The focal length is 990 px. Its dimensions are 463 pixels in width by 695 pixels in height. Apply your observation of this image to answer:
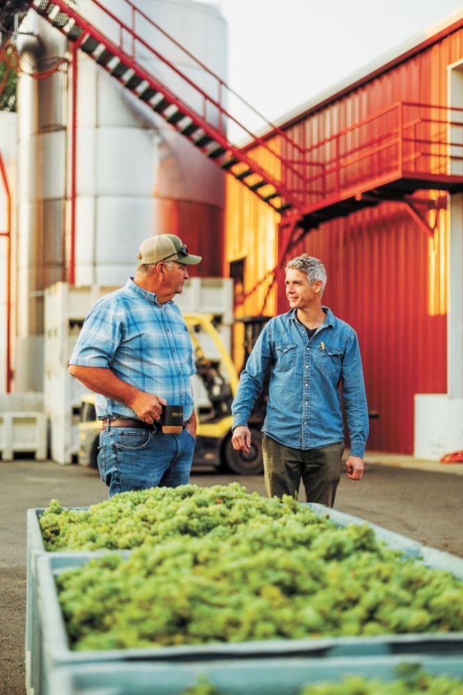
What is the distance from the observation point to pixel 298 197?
22.7 meters

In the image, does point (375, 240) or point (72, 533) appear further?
point (375, 240)

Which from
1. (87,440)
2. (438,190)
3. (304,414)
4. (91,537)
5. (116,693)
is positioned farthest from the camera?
(438,190)

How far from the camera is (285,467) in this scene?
530 cm

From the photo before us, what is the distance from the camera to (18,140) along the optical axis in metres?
20.2

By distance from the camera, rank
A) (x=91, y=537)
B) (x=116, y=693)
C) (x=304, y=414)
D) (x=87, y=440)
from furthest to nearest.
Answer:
(x=87, y=440)
(x=304, y=414)
(x=91, y=537)
(x=116, y=693)

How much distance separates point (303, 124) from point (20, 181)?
6.85 metres

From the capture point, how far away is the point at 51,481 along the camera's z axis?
43.5ft

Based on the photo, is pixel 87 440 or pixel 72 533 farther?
pixel 87 440

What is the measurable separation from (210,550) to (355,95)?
63.0ft

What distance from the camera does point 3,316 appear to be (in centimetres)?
2525

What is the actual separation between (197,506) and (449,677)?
1509mm

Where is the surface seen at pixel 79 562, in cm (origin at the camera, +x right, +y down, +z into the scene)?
(-43, 61, 279)

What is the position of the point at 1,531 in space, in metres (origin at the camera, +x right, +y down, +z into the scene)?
(-2.09, 1.67, 8.99)

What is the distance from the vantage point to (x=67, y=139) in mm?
18953

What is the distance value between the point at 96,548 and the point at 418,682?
1410 mm

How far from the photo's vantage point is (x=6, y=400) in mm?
17969

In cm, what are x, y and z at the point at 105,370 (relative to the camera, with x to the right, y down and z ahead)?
(-59, 11, 463)

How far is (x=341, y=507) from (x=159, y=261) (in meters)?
6.53

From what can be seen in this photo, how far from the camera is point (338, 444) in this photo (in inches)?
211

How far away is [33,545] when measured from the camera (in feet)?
10.9

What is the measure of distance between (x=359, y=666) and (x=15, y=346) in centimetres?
1885

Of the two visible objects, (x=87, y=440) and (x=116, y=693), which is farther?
(x=87, y=440)
